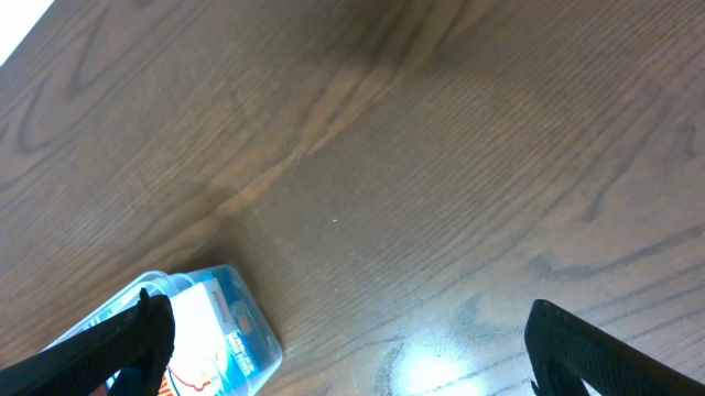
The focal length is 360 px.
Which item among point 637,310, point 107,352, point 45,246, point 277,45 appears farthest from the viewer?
point 45,246

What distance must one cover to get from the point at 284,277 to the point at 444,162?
179 millimetres

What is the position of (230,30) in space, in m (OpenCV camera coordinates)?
(-0.116, -0.163, 0.349)

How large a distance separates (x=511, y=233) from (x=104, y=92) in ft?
1.450

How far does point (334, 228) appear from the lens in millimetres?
322

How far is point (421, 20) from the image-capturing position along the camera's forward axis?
297 mm

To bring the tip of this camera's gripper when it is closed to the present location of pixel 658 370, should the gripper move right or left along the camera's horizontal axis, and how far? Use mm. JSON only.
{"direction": "right", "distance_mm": 53}

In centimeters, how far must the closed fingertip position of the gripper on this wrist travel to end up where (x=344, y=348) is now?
24.8

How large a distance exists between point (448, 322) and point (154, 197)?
31.8 cm

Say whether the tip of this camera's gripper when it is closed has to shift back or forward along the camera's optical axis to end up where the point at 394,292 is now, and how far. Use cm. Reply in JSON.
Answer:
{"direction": "forward", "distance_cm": 21.3}

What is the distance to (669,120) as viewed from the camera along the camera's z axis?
0.822ft

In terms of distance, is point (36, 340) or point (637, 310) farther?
point (36, 340)

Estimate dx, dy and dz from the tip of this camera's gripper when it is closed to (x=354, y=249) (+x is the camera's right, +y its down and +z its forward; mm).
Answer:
(5, 12, 222)

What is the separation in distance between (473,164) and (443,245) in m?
0.071

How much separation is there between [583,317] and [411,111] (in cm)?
20.8

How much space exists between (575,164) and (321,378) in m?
0.282

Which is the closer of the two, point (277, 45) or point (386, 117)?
point (386, 117)

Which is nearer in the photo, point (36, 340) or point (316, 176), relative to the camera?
point (316, 176)

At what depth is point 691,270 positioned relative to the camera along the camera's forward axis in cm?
24.9

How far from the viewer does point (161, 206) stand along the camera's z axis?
14.76 inches

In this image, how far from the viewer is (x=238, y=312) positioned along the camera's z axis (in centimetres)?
32.2

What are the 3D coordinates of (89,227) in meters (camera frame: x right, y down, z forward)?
(-0.296, 0.035, 0.404)

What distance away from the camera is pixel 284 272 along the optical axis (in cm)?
33.6

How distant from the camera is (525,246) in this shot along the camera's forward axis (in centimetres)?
27.8

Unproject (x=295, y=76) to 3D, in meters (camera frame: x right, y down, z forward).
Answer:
(-0.049, -0.111, 0.330)

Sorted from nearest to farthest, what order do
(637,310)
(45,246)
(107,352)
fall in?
(107,352)
(637,310)
(45,246)

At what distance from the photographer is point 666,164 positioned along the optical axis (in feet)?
0.824
